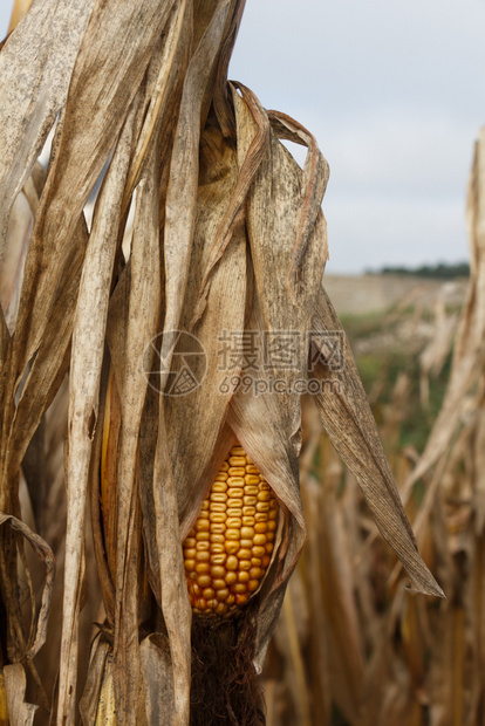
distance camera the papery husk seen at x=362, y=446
Depth: 50.5 centimetres.
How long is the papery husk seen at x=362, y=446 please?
It's about 15.5 centimetres long.
